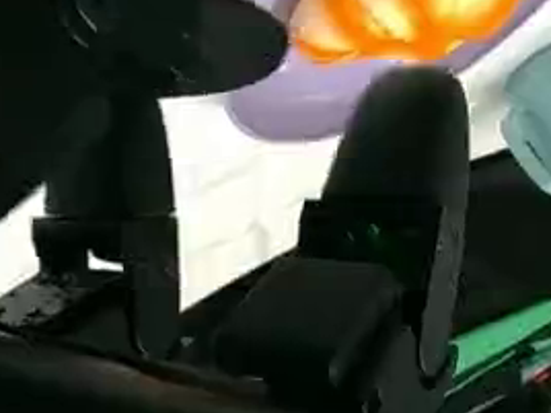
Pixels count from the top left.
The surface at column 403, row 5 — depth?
Roughly 30.3 centimetres
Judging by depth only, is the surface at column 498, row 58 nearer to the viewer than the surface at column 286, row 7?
No
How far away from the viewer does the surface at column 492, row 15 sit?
Roughly 32.2 centimetres
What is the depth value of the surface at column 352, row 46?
Roughly 32.5 centimetres
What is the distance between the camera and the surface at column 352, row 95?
Roughly 41.0 centimetres
